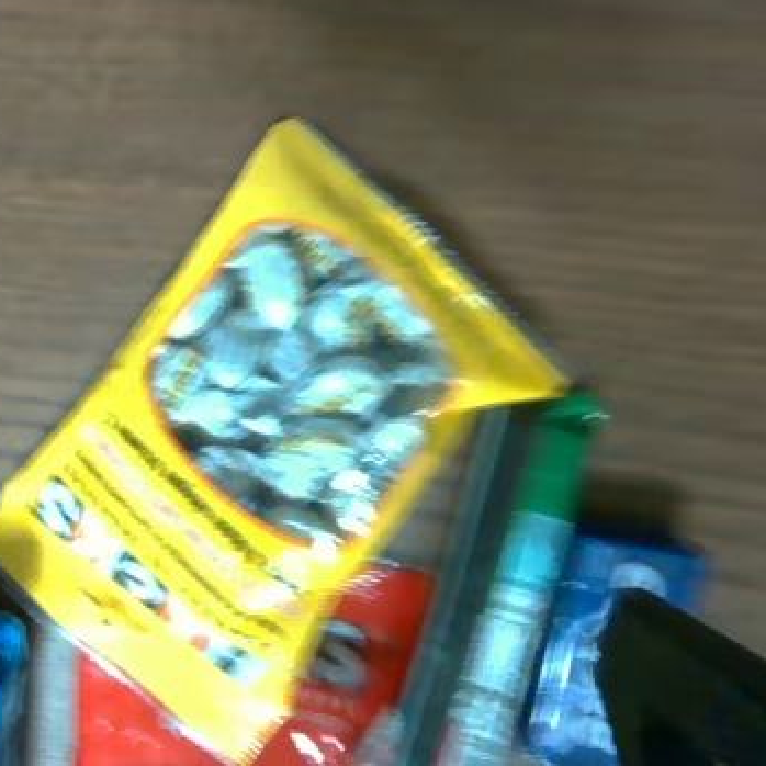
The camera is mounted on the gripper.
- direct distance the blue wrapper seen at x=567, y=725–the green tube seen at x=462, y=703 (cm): 3.7
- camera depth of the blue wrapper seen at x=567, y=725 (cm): 22.0
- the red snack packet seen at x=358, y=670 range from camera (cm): 22.8
